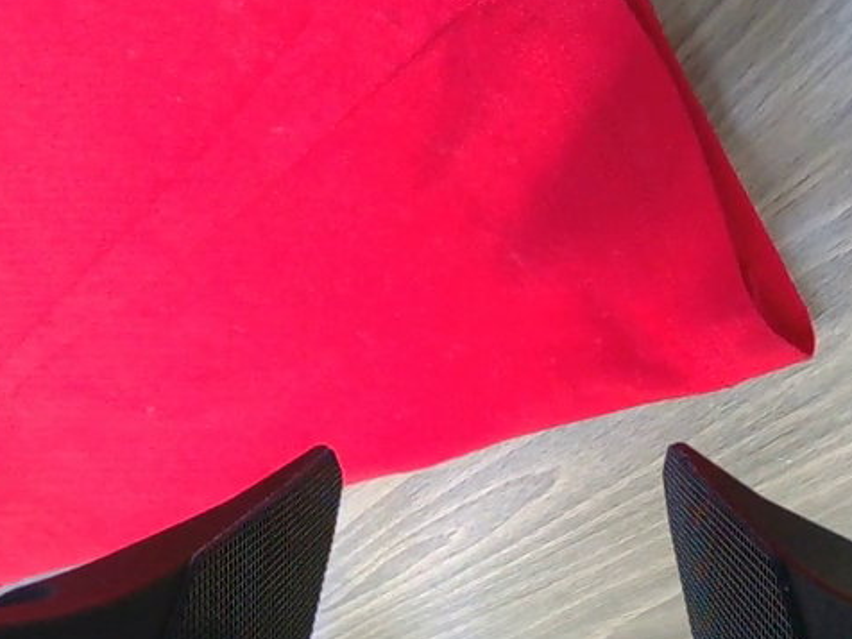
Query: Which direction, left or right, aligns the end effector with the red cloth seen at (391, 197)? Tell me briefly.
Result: Left, I think.
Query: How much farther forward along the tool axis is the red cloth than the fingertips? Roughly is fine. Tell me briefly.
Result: 0.07 meters more.
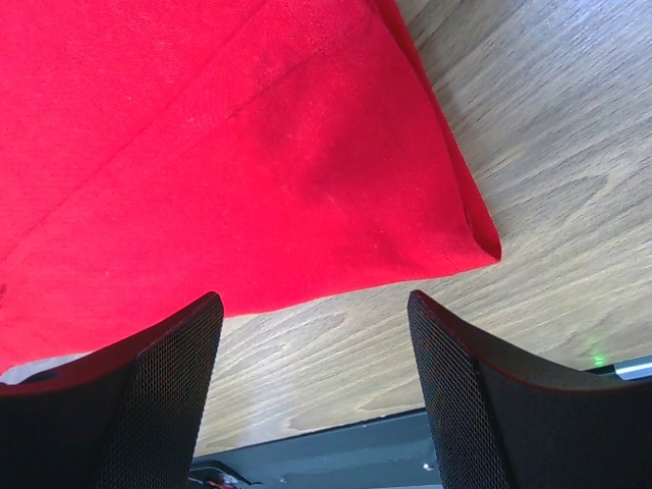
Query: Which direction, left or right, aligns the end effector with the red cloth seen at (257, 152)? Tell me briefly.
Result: Left, I think.
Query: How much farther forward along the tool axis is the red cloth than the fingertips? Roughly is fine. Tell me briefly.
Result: 0.06 meters more.
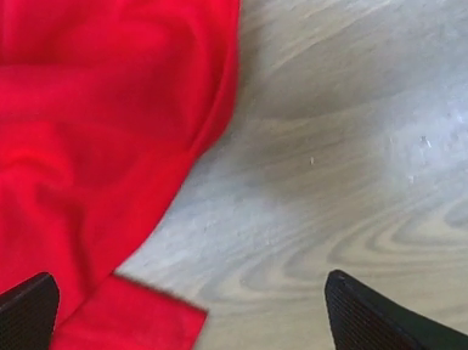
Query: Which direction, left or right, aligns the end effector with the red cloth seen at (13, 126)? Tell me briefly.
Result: Left, I think.
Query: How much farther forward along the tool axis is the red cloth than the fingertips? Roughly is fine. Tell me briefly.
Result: 0.07 meters more.
